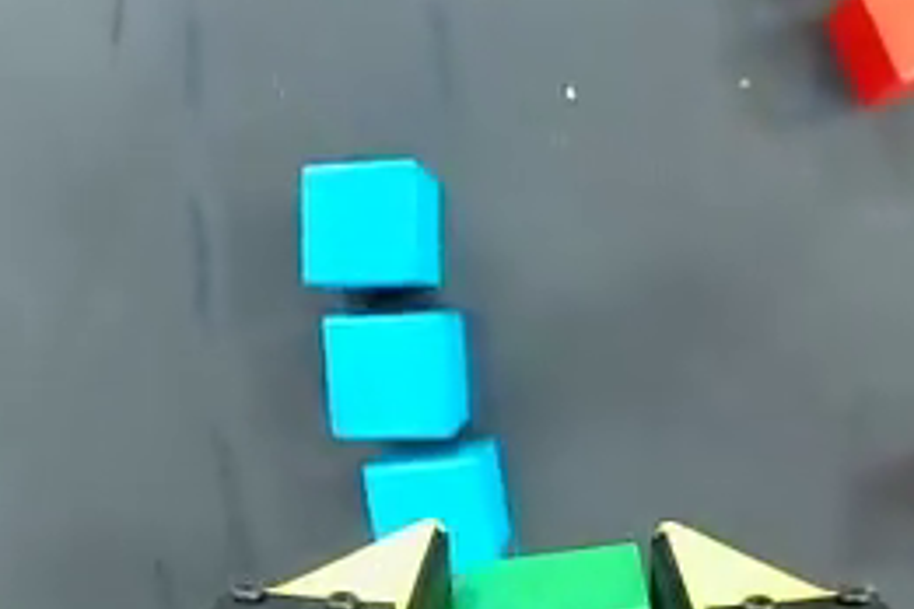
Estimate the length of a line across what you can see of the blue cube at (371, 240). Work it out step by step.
Real size ≈ 3.1 cm
Edges: (371, 162), (371, 288)
Size in pixels = 288 - 162 = 126 px
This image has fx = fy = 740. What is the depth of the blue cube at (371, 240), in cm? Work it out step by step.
Depth = focal length · real size / size in pixels = 740 · 3.1 / 126 = 18.2 cm
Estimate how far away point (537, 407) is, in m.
0.202
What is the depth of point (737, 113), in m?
0.206
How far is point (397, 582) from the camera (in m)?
0.084
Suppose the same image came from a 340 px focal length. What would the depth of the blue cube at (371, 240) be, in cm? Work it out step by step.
Depth = focal length · real size / size in pixels = 340 · 3.1 / 126 = 8.4 cm
